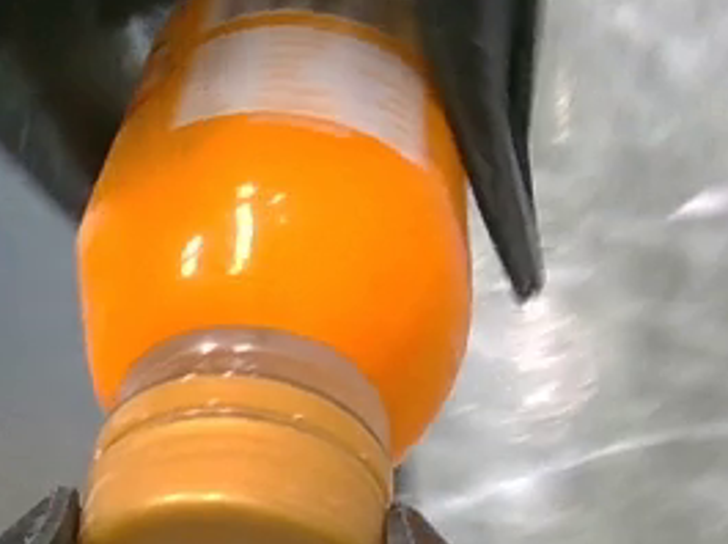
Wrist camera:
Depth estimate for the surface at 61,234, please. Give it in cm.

approx. 50.5 cm

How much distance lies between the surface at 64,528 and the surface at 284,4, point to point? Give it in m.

approx. 0.093 m

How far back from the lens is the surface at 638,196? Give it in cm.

approx. 40.6 cm

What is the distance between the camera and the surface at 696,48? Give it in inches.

approx. 16.4 in

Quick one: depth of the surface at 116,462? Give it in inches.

approx. 5.0 in

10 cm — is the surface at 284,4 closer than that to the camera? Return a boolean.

false

